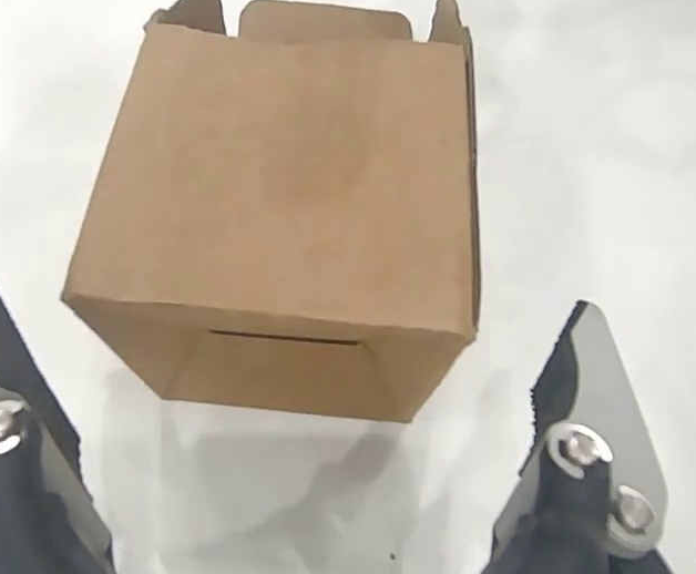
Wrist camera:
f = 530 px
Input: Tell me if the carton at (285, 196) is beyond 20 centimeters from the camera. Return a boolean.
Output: False
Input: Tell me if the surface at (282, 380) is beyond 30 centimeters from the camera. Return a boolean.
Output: False
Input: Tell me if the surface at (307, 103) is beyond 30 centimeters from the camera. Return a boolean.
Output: False
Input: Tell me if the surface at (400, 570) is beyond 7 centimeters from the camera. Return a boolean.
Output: True
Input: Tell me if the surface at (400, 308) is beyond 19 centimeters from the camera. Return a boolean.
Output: False
